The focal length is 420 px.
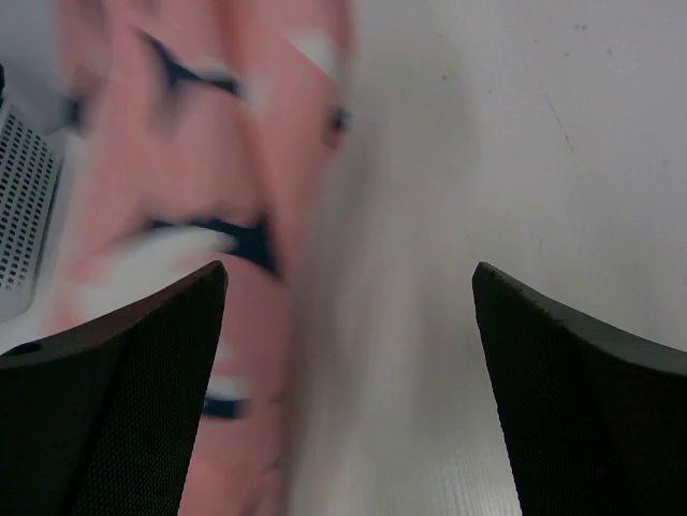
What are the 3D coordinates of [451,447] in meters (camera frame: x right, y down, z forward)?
(0.071, 0.116, 0.277)

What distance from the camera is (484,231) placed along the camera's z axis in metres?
0.34

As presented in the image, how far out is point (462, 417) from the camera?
283 millimetres

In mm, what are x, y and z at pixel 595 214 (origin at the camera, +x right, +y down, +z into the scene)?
(187, -42, 308)

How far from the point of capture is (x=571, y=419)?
0.266 ft

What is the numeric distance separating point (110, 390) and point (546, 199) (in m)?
0.34

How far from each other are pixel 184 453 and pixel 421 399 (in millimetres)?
219

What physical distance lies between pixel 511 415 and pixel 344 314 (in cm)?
24.6

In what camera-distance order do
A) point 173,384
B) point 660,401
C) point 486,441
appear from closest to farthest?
point 660,401 < point 173,384 < point 486,441

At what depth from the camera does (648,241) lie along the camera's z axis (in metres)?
0.28

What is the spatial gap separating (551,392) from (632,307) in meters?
0.23

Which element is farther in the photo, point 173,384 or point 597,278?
point 597,278

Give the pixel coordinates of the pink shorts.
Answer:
(184,194)

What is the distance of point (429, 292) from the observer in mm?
330

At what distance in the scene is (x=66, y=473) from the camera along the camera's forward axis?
0.07 meters

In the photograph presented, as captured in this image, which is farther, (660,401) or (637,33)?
(637,33)

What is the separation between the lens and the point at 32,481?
6.1 centimetres

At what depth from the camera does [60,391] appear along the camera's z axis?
0.208 ft
